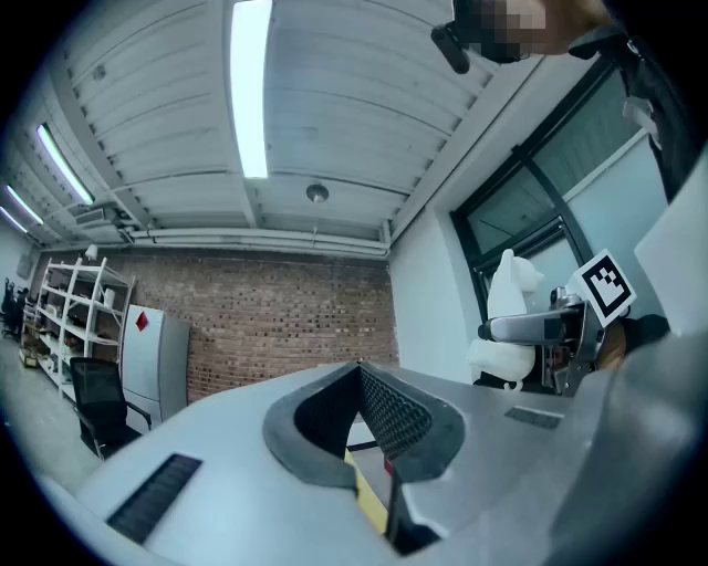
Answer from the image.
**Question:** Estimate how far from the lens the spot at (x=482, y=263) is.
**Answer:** around 4.1 ft

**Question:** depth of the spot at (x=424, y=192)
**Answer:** around 5.0 ft

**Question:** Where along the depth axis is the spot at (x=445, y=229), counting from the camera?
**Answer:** around 5.0 ft

